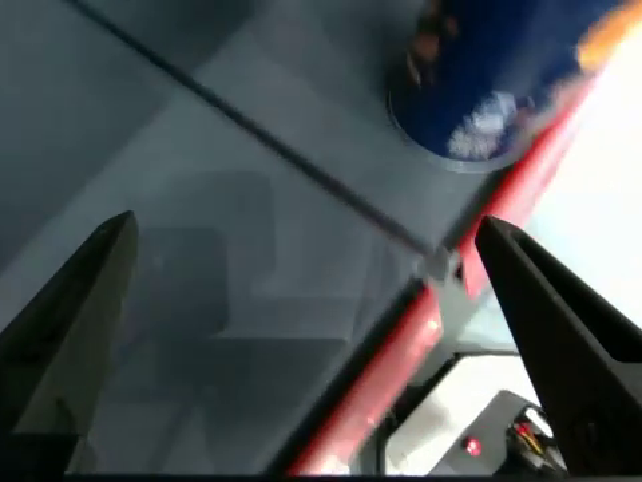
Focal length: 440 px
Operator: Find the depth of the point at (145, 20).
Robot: 0.222 metres
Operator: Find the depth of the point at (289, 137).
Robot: 0.205 metres
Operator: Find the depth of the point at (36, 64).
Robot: 0.210 metres
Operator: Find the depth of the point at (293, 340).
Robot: 0.176 metres
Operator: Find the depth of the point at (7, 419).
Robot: 0.062 metres
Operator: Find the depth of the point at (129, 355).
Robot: 0.171 metres
